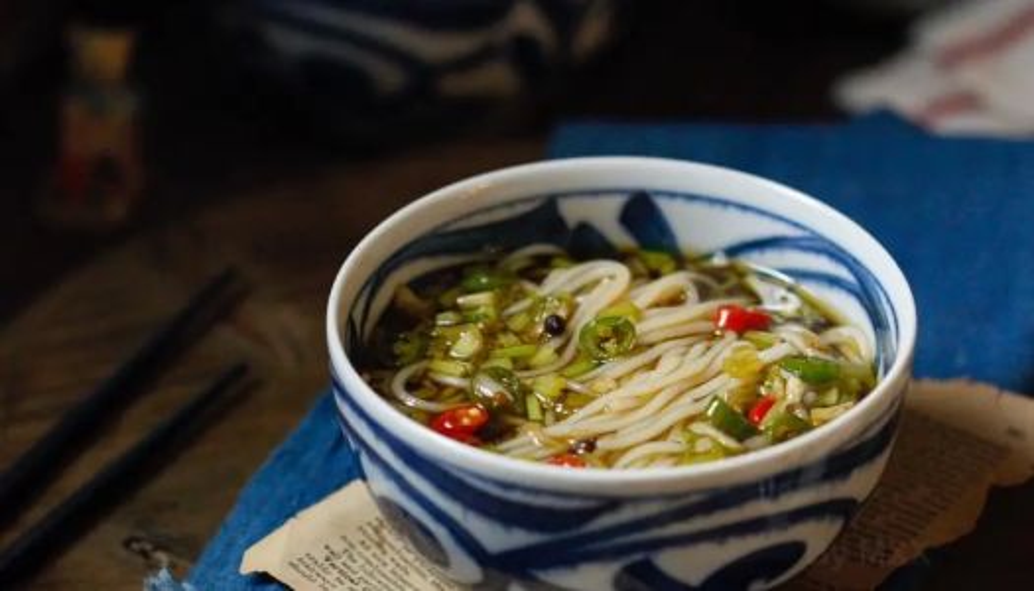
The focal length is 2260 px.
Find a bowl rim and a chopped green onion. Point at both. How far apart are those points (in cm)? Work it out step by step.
Bowl rim: at (635, 475), depth ~ 55.7 cm
Chopped green onion: at (812, 369), depth ~ 62.5 cm
Offset across the image ~ 5.8 cm
Depth offset = 62.5 - 55.7 = 6.8 cm
Total distance = sqrt(offset across the image**2 + depth offset**2) = sqrt(5.8**2 + 6.8**2) = 8.9 cm
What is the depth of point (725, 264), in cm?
69.4
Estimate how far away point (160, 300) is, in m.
0.831
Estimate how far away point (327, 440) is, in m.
0.709
